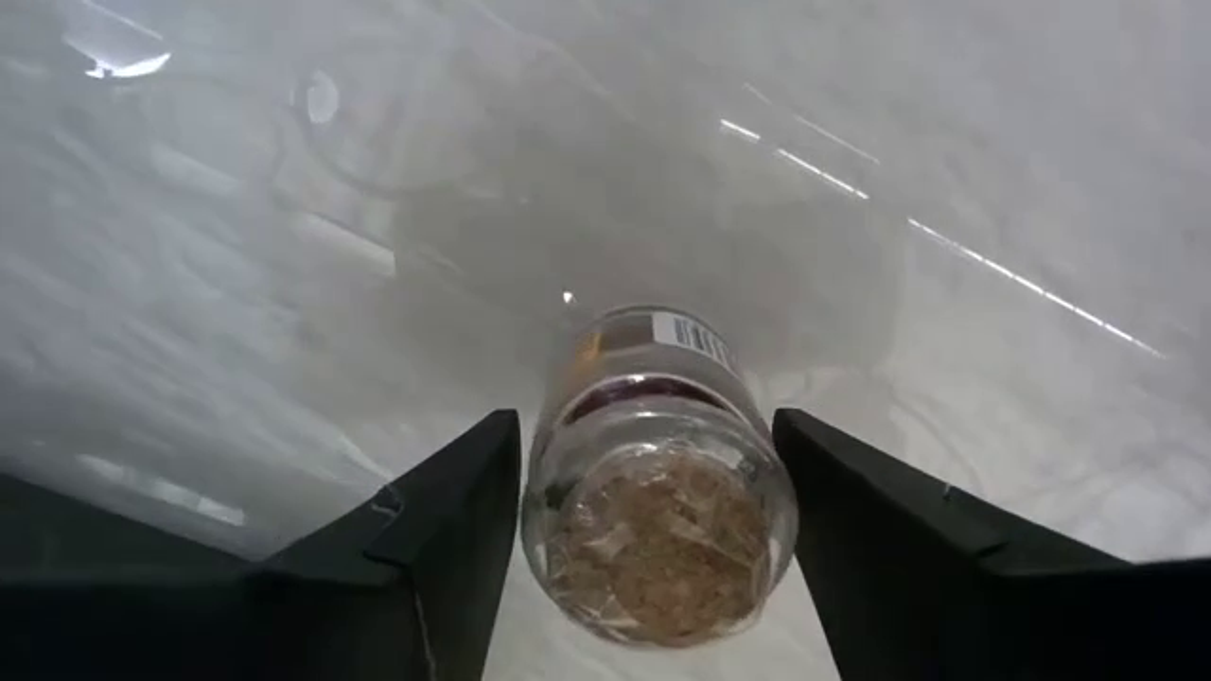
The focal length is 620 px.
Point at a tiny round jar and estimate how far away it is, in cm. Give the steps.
Location: (653, 502)
Endpoints: (529, 466), (791, 488)
Size in pixels = sqrt((791 - 529)^2 + (488 - 466)^2) = 263 px
True size: about 3.8 cm
Depth = focal length * true size / size in pixels = 620 * 3.8 / 263 = 9.0 cm
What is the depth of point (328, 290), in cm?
13.4
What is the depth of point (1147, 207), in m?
0.121
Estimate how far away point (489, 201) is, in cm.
12.7
